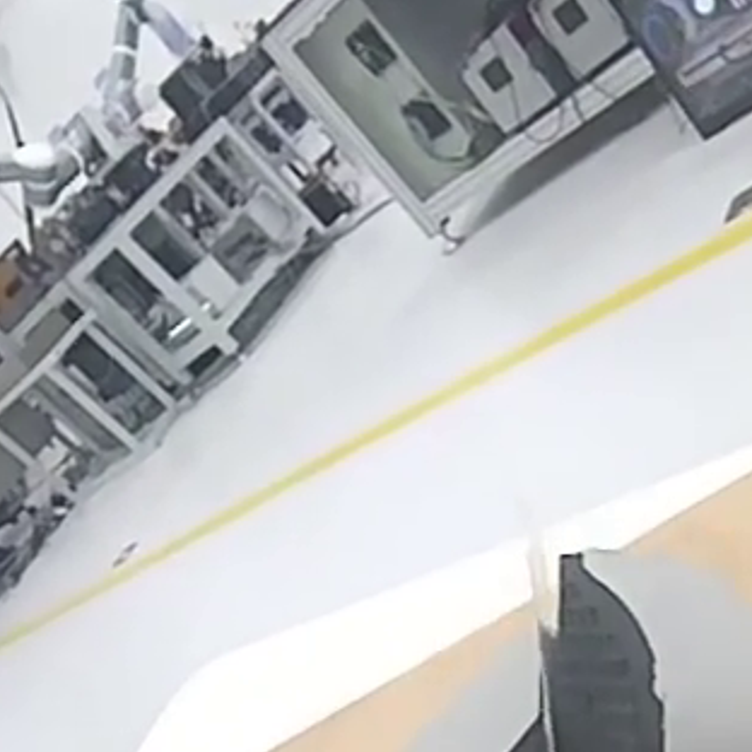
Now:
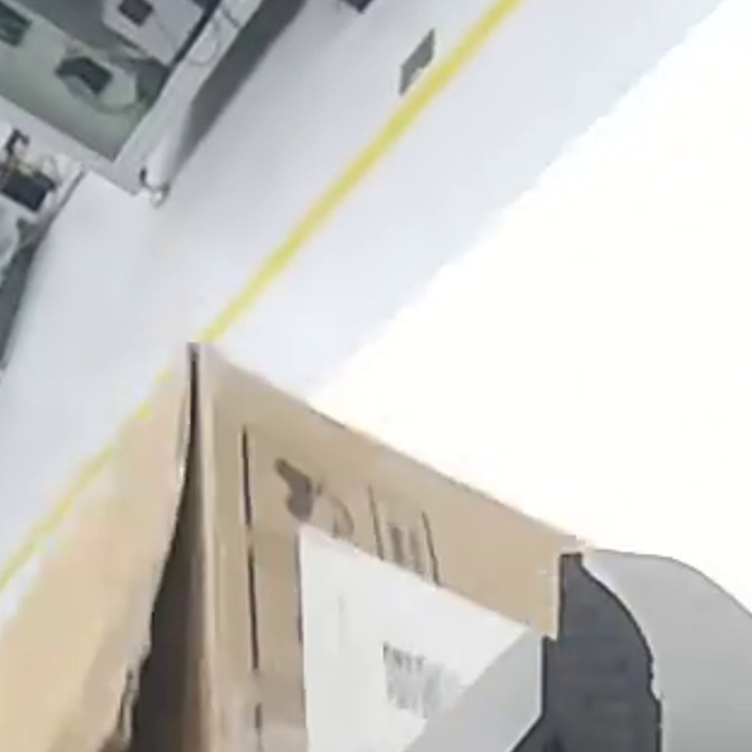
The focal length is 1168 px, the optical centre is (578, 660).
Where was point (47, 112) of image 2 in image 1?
[380, 140]
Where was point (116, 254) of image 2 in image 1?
[393, 285]
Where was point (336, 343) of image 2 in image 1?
[586, 425]
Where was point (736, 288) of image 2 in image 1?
out of view
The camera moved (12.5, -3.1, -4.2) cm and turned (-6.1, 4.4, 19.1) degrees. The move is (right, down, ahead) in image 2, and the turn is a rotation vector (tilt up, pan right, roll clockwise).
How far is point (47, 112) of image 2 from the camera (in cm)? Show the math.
Match in image 1: (380, 140)
Lens distortion: too large to triangulate
Depth ≈ 347.7 cm
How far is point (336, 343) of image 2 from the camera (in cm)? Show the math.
Match in image 1: (586, 425)
Lens distortion: small
Corrected for the turn = (586, 425) rotated by (6.1, -4.4, -19.1) degrees = (396, 319)
Shift in x = 396 - 336 = 60 px
Pixels from centre = 396 - 578 = -182 px
Depth = (focal length × move right - pixels from centre × move ahead) / shift = (1168 × 12.5 - (-182) × (-4.2)) / 60 = (14600 - 764.4) / 60 = 13835.6 / 60 = 230.6 cm
